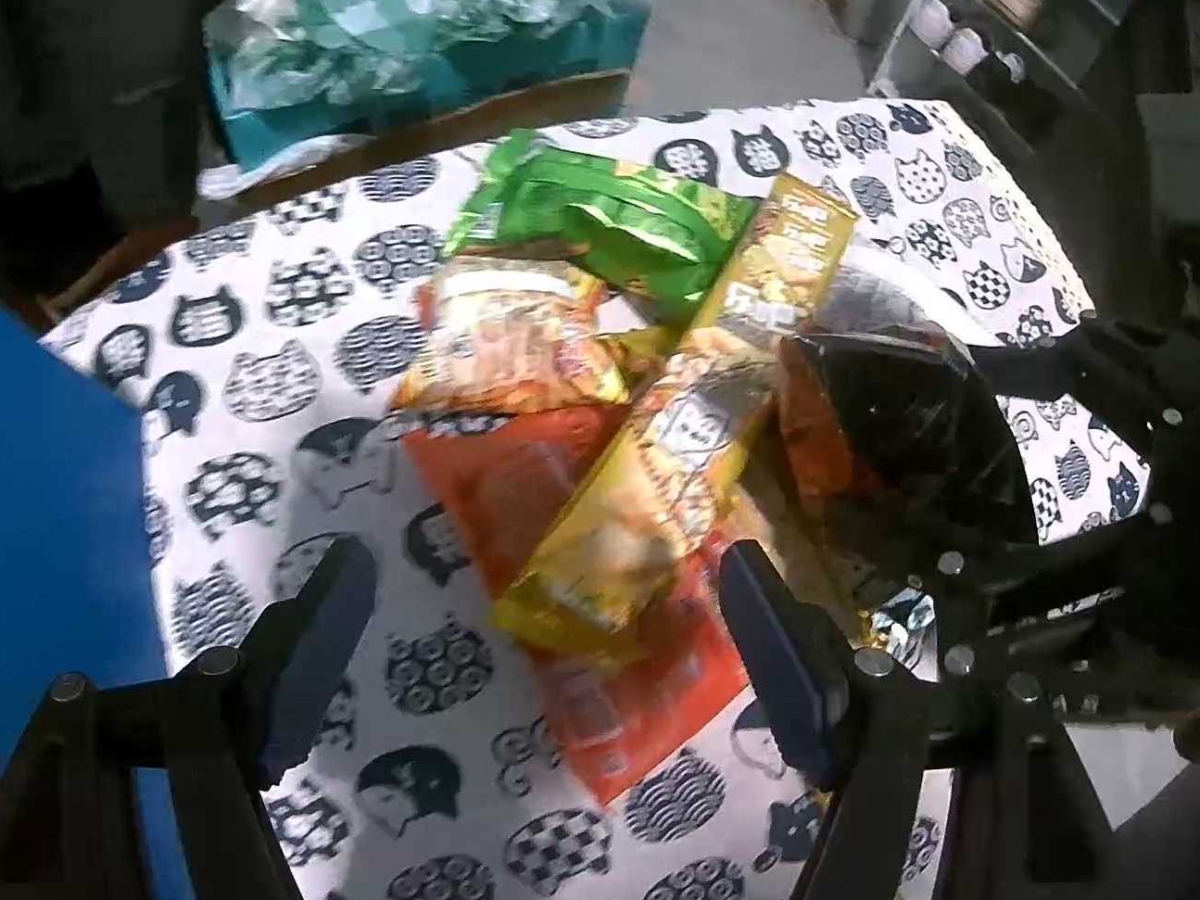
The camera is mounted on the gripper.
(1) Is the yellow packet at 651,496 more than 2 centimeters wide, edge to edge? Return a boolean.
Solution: true
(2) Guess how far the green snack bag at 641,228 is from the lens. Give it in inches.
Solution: 8.6 inches
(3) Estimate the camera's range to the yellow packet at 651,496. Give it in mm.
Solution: 164 millimeters
